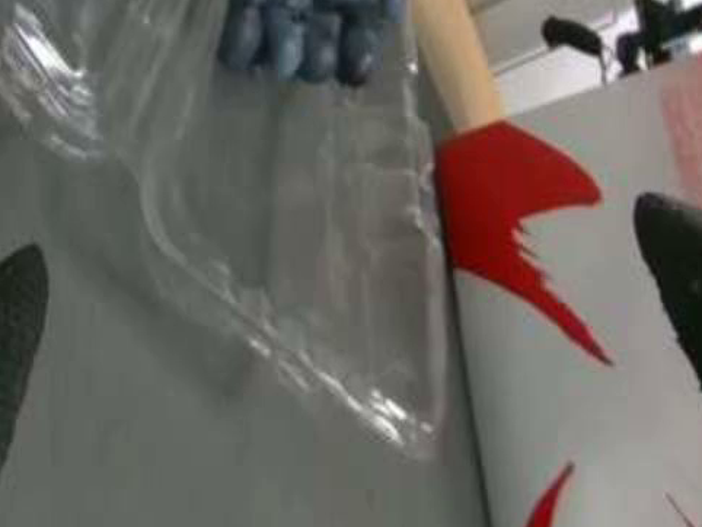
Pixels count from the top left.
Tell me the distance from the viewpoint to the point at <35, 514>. 13.5 cm.
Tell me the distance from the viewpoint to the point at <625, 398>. 40.2 cm.
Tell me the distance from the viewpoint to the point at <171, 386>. 18.2 cm.
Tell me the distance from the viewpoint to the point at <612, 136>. 43.7 cm.
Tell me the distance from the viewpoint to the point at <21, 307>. 10.6 cm.
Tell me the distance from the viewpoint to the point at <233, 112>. 23.8 cm.
